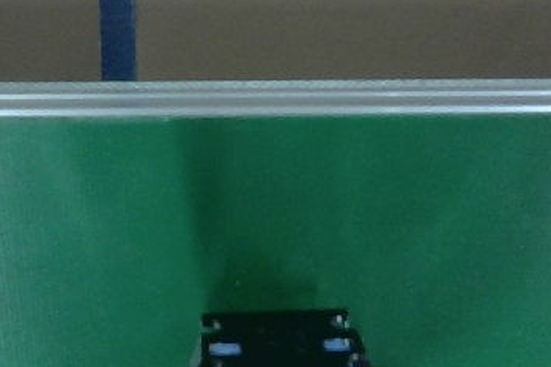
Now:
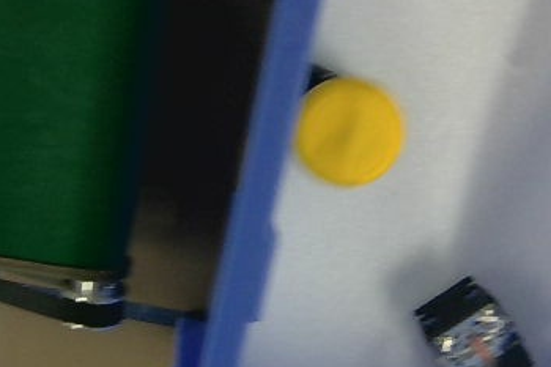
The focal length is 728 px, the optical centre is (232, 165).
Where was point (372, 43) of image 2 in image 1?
out of view
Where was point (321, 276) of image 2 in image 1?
out of view
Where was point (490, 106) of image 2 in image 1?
out of view
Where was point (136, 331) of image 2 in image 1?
out of view
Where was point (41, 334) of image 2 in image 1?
out of view
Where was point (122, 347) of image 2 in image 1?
out of view
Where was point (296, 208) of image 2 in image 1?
out of view
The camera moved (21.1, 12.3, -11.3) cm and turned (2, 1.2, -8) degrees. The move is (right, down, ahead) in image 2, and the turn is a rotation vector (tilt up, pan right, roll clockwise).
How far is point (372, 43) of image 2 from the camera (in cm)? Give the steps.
Same point in image 1: out of view, so can't triangulate
Depth ≈ 33.2 cm
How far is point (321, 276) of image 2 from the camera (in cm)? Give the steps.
Same point in image 1: out of view, so can't triangulate
Depth ≈ 36.5 cm
